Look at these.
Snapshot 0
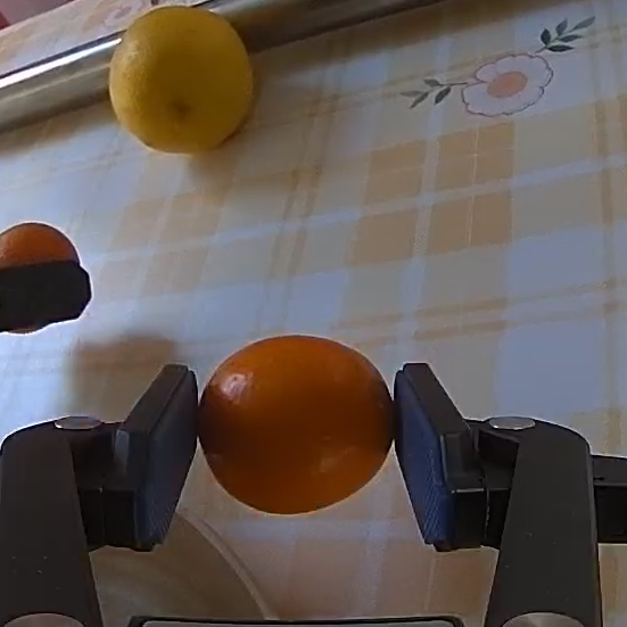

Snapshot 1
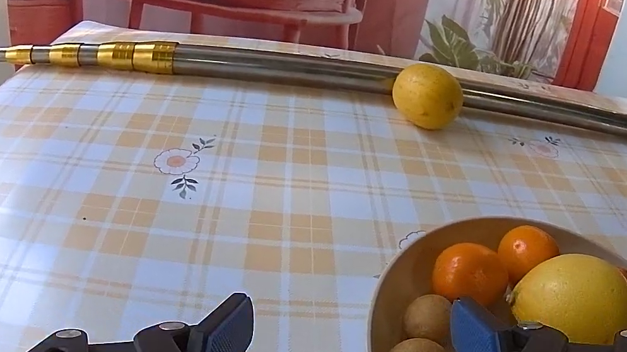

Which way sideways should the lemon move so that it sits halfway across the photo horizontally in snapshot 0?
right
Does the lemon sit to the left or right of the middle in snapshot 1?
right
